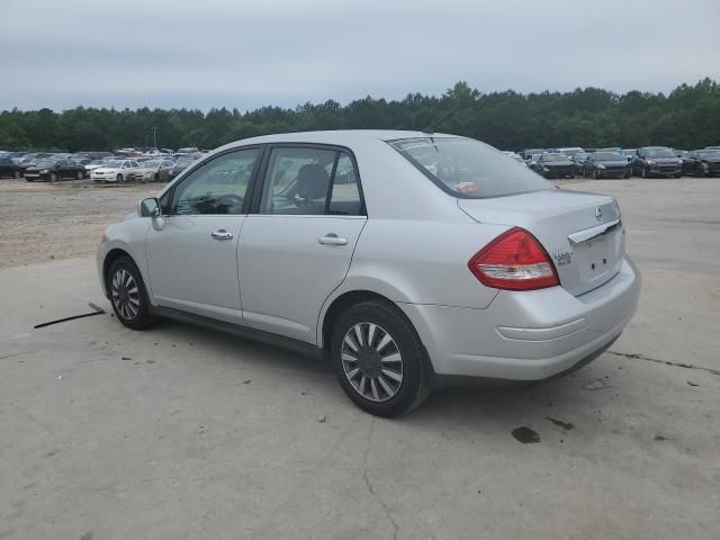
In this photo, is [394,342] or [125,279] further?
[125,279]

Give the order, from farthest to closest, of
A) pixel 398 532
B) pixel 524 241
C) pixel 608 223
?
1. pixel 608 223
2. pixel 524 241
3. pixel 398 532

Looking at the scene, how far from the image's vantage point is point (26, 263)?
953cm

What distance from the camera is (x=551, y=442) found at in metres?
3.42

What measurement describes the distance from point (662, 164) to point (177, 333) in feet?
110

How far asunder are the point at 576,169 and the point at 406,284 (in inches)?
1420

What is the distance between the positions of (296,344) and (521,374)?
1.56 m

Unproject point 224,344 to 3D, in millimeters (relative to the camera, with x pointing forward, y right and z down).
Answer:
(5242, -1138, 628)

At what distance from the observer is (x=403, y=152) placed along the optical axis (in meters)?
3.79

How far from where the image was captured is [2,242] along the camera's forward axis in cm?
1226

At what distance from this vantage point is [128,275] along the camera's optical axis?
5520 millimetres

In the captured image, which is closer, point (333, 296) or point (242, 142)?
point (333, 296)

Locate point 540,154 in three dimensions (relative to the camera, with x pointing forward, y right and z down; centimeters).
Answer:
(4038, 1168, -746)

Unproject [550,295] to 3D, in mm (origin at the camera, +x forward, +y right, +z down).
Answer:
(3188, 974, 129)

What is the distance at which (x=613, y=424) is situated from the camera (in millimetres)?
3605

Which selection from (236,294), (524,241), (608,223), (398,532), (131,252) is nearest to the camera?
(398,532)

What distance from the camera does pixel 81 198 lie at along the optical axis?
1016 inches

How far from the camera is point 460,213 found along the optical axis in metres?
3.36

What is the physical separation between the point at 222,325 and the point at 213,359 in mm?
369

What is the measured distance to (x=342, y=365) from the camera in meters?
3.84

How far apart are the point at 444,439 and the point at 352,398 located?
657 millimetres

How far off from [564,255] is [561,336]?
443 mm

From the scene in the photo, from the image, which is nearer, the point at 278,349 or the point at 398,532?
the point at 398,532
